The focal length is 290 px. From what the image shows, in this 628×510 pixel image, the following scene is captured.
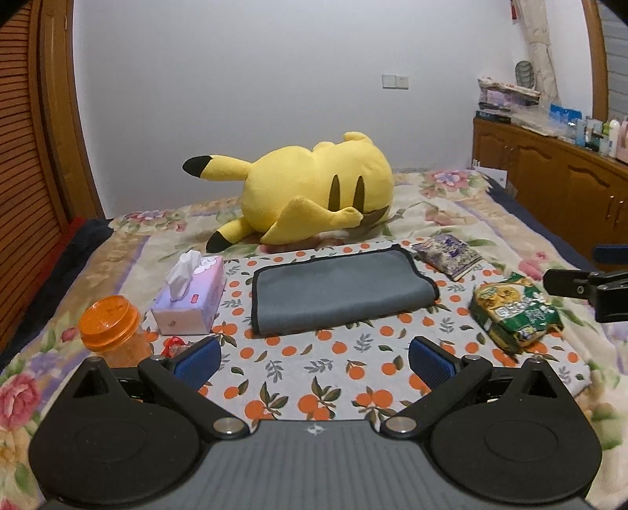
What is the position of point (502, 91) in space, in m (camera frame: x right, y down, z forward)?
(1.156, -1.121, 1.279)

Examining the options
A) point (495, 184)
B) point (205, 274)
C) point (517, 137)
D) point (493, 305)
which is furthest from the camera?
point (517, 137)

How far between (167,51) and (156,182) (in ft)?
2.76

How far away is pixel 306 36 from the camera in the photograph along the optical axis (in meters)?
1.26

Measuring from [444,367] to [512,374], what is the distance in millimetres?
29

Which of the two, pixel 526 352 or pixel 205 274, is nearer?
pixel 526 352

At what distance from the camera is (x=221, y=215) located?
903mm

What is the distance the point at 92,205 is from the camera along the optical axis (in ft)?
4.69

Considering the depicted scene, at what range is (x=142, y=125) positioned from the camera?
1.37 metres

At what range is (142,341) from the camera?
297 millimetres

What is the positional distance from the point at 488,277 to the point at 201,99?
1.66 meters

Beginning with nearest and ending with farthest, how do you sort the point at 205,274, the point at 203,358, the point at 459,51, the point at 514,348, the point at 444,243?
the point at 203,358
the point at 514,348
the point at 205,274
the point at 444,243
the point at 459,51

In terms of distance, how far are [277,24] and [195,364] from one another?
180.2 cm

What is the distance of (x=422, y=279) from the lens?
1.580 ft

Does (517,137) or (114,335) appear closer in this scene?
(114,335)

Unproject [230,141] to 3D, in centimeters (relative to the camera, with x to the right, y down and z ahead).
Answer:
(-50.9, -76.5, 154.2)

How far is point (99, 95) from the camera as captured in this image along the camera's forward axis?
1175 mm

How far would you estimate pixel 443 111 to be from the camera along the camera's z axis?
5.191 feet

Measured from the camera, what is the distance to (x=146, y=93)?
1.27 m

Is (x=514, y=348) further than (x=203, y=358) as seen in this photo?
Yes

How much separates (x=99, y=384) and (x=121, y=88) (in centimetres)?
195.2

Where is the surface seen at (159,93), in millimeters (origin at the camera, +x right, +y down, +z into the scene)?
(-922, -1042, 1291)

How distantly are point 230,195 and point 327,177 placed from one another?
1.21m
